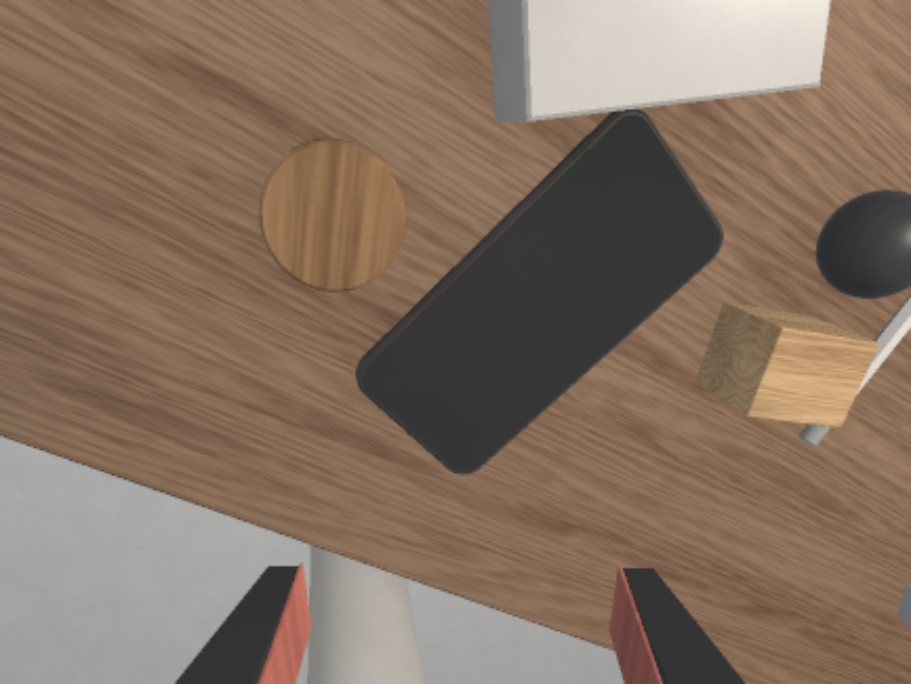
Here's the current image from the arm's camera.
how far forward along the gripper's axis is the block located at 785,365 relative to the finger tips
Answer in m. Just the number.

0.133

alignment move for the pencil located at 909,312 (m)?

right: 0.191; up: 0.007

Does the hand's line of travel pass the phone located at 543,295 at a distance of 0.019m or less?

no

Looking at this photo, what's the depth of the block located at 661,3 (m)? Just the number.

0.185

